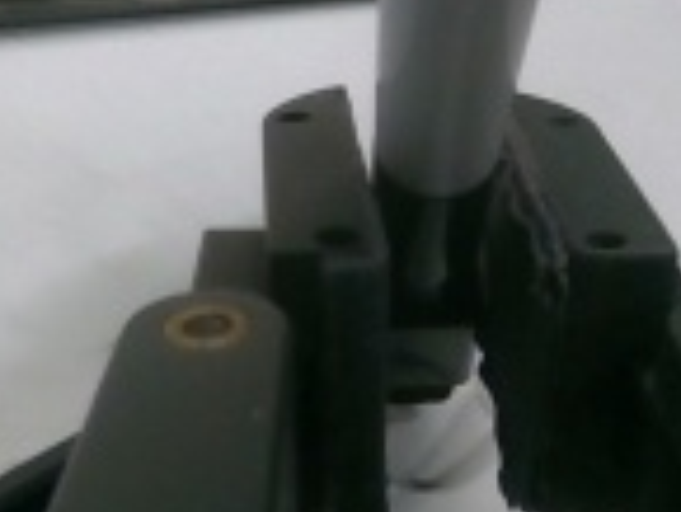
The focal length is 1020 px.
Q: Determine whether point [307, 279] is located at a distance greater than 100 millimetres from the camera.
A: no
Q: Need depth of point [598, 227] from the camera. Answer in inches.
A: 3.4
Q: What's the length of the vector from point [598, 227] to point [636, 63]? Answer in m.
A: 0.100
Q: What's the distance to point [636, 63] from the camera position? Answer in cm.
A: 17.7
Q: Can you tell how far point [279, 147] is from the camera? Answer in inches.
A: 4.0
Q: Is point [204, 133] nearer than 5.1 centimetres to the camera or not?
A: no
